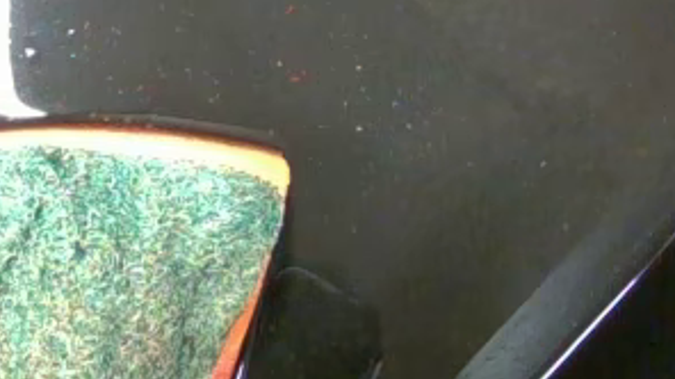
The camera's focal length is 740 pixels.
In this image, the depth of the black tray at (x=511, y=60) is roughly six inches.
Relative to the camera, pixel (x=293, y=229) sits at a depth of six inches.
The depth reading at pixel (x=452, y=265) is six inches.
